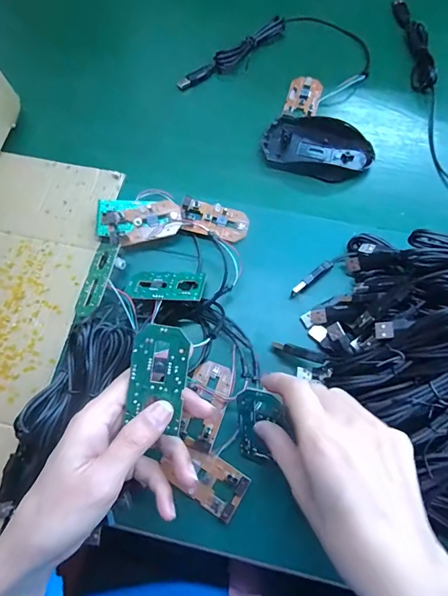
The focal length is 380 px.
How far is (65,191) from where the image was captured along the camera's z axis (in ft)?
1.284

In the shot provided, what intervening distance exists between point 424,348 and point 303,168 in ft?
0.761

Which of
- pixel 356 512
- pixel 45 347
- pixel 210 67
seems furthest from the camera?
pixel 210 67

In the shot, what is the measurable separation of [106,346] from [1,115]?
0.279 metres

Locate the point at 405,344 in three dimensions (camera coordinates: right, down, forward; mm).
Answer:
(128, 33, 270)

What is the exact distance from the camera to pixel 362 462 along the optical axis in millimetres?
202

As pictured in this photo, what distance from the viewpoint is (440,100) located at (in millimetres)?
432

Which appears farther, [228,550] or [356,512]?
[228,550]

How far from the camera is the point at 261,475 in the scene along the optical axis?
0.301 m

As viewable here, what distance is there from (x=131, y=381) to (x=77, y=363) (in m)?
0.072

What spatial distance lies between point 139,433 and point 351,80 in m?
0.442

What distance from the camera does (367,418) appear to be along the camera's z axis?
226mm

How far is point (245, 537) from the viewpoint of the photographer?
0.957 feet

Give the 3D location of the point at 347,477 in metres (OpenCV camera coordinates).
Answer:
(0.063, 0.093, 0.198)

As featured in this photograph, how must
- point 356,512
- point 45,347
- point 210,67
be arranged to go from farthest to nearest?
point 210,67, point 45,347, point 356,512

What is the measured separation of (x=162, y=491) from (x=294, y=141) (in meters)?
0.355

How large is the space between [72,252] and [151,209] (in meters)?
0.088

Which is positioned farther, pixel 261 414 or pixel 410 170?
pixel 410 170

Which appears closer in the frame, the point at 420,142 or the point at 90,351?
the point at 90,351

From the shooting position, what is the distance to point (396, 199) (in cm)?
39.3

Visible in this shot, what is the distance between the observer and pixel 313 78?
17.25 inches

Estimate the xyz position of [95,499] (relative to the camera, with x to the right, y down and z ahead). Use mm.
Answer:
(-71, 111, 212)

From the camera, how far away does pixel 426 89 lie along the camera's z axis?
43.5 cm
